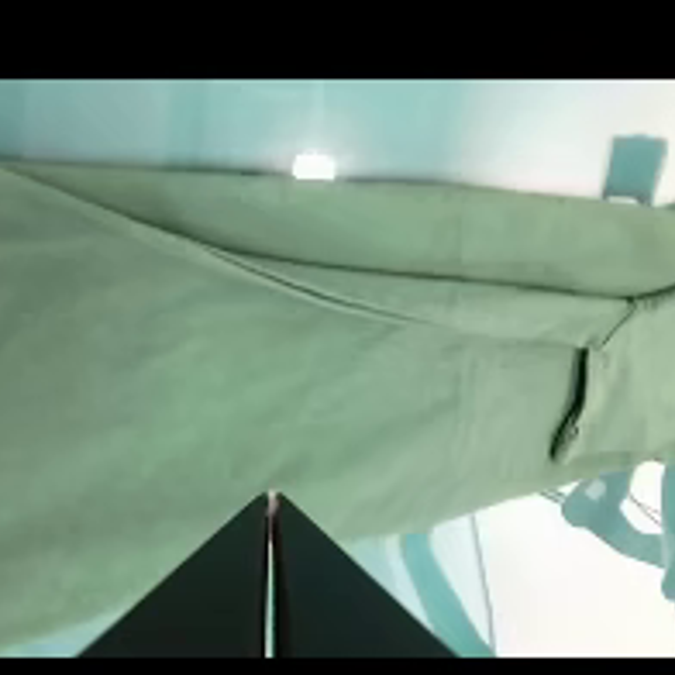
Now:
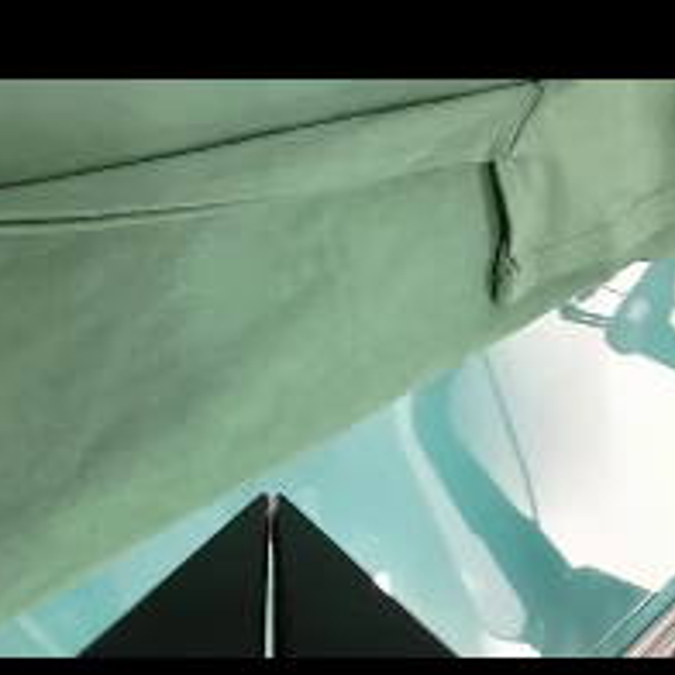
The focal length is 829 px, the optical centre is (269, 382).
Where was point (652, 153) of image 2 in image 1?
out of view
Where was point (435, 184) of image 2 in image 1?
[544, 353]
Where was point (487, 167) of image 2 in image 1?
[580, 352]
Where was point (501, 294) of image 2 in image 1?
[559, 453]
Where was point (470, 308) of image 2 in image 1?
[537, 457]
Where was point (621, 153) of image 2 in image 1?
[669, 371]
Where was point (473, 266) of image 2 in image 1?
[548, 425]
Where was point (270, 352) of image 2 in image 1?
[403, 444]
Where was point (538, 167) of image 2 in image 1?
[614, 363]
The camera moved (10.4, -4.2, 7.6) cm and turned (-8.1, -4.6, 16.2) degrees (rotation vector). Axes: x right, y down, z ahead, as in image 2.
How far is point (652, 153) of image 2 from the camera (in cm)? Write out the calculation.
In image 1: out of view, so can't triangulate
Estimated depth ≈ 51.1 cm
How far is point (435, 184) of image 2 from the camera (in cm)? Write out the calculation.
In image 1: (544, 353)
Lens distortion: small
Without the rotation = (544, 353) rotated by (8.1, 4.6, -16.2) degrees = (589, 143)
Parallax in x = 589 − 435 = 154 px
Pixels from centre = 589 − 269 = 320 px
Depth = (focal length × move right − pixels from centre × move ahead) / parallax = (829 × 10.4 − 320 × 7.6) / 154 = (8621.6 − 2432) / 154 = 6189.6 / 154 = 40.2 cm
